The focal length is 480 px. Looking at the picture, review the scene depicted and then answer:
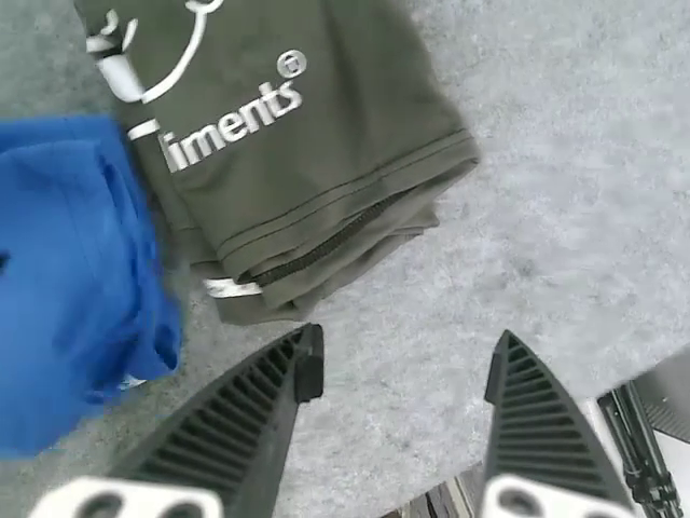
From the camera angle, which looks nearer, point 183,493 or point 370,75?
point 183,493

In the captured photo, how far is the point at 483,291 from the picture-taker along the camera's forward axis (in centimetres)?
30.4

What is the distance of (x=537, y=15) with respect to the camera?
0.302 m

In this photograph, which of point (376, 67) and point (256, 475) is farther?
point (376, 67)

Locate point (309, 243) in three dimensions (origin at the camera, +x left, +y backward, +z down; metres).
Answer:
(0.024, -0.251, -0.008)

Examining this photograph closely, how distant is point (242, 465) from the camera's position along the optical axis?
85 mm

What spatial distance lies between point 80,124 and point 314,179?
108 millimetres

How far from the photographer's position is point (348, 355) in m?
0.284

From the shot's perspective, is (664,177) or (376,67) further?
(664,177)

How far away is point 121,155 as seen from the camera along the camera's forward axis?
0.228 meters

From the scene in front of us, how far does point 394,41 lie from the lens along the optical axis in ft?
0.816

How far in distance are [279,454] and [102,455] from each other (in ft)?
0.641

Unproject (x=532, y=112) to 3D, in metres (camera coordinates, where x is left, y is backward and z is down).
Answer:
(-0.110, -0.305, -0.092)

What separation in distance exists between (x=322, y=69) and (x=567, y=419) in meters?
0.208

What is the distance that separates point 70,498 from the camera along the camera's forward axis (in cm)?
7.0

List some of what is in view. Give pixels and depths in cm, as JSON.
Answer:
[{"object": "folded dark shirt", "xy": [291, 140], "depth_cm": 25.0}]

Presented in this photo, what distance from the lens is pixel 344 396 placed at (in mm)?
284

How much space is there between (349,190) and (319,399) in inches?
4.76
